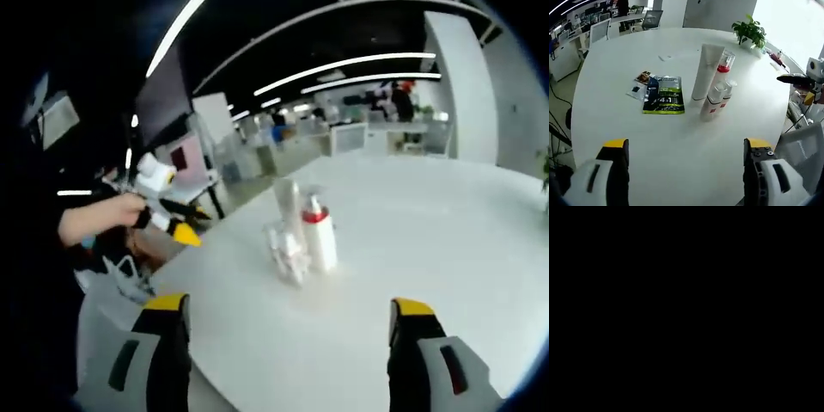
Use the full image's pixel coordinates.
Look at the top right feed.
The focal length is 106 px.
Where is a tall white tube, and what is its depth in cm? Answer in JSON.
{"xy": [704, 71], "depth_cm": 22.0}
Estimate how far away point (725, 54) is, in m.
0.23
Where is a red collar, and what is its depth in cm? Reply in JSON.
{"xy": [723, 68], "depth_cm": 24.5}
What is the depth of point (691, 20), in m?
2.94
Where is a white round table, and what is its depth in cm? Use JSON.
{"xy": [675, 137], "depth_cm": 23.8}
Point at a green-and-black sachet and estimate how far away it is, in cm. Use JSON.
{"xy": [664, 95], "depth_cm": 31.8}
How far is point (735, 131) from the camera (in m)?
0.27
